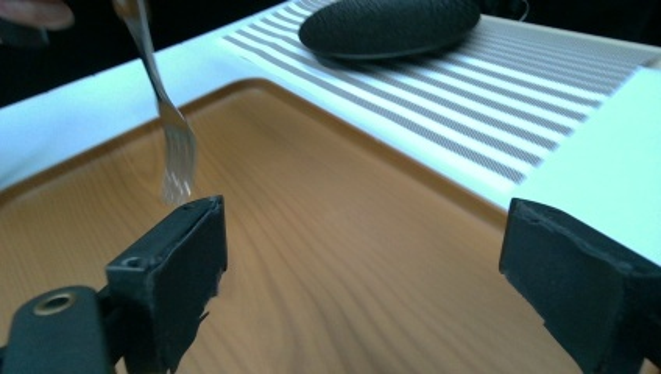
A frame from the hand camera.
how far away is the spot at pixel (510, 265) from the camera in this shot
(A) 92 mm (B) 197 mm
A
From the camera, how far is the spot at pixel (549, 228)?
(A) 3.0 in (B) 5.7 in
A
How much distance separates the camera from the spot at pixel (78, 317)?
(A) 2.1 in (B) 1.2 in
A
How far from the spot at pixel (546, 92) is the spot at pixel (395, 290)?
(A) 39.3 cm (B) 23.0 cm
B
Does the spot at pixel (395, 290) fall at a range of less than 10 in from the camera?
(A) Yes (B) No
A
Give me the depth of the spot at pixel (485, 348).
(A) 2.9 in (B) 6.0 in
B
